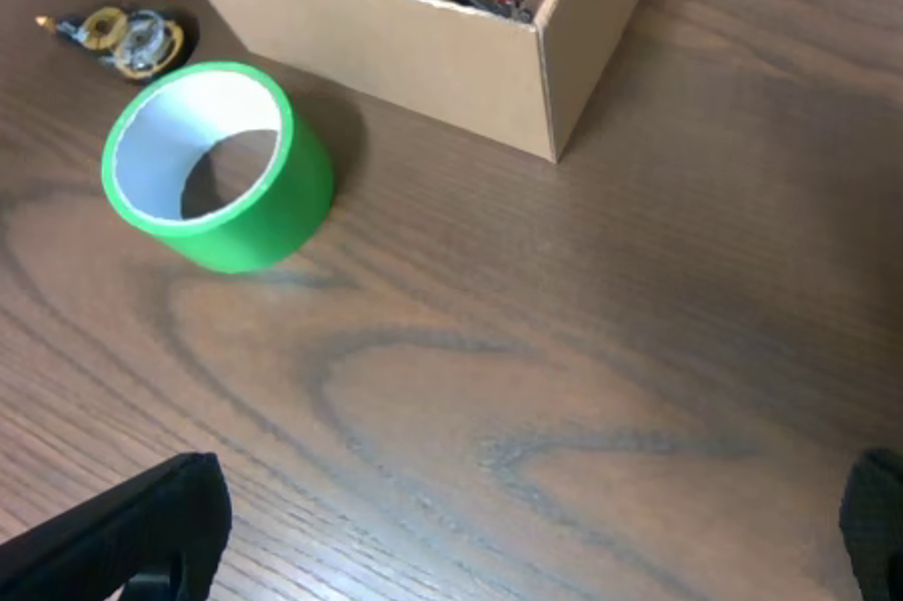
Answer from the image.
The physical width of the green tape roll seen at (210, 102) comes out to 8.1 centimetres.
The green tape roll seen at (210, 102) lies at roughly 31.8 centimetres from the camera.
